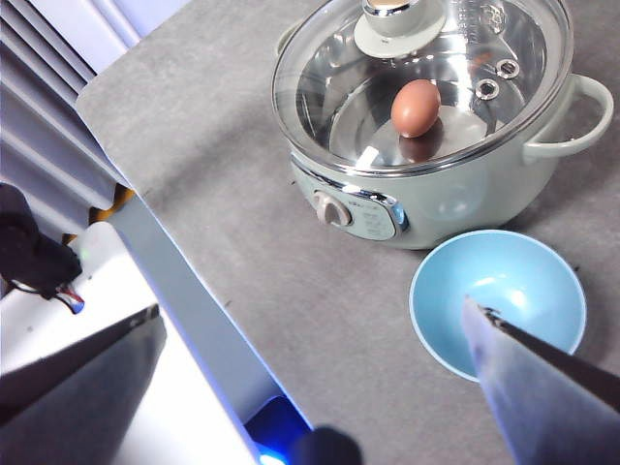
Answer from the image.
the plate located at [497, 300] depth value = 370mm
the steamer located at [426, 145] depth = 424mm
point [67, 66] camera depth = 1337mm
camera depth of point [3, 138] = 1272mm
